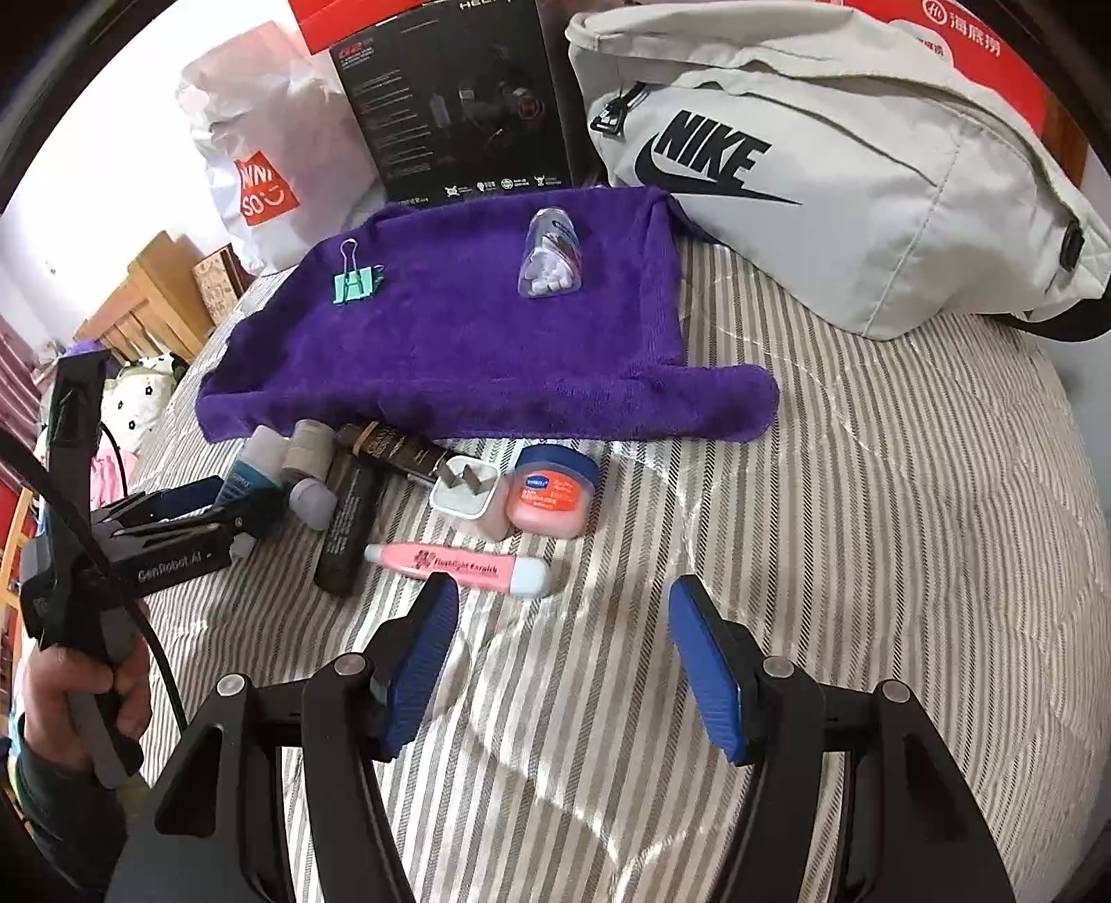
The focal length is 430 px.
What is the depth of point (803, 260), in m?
0.20
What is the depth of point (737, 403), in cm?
16.7
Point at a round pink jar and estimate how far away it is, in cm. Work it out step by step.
Location: (553, 484)
Edges: (539, 534), (564, 447)
Size in pixels = sqrt((564 - 539)**2 + (534 - 447)**2) = 91 px
Physical size ~ 3.9 cm
Distance from the camera = focal length * physical size / size in pixels = 430 * 3.9 / 91 = 18.4 cm
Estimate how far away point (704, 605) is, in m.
0.10
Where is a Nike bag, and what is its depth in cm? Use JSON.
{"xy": [827, 196], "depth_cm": 15.9}
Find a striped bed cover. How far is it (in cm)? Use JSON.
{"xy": [912, 528], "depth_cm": 15.2}
